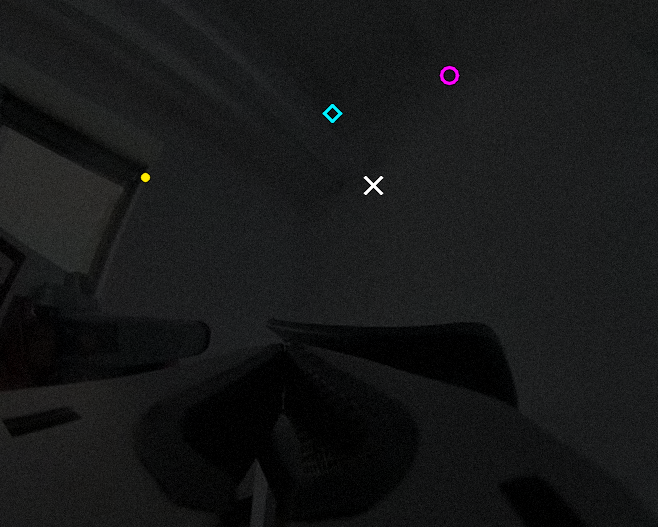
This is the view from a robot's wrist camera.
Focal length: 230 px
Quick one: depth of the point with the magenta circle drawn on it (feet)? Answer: It's roughly 4.9ft from the lens.
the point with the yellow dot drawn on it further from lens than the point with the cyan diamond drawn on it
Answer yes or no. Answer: No
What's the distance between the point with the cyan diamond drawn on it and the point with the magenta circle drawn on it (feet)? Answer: About 3.9ft apart.
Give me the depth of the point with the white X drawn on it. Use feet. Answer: 5.2ft from the camera.
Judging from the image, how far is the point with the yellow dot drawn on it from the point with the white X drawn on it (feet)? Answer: Somewhere around 4.6ft.
